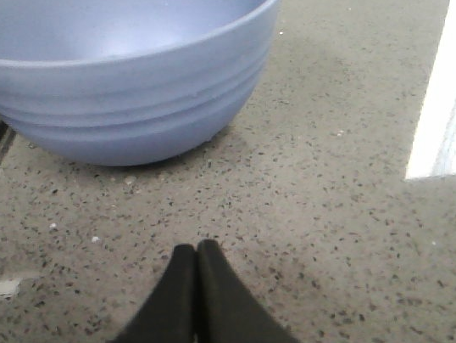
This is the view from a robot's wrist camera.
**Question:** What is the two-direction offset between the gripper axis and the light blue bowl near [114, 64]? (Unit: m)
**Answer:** 0.027 metres to the left, 0.053 metres up

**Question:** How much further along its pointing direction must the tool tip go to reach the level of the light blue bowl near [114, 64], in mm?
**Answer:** approx. 37 millimetres

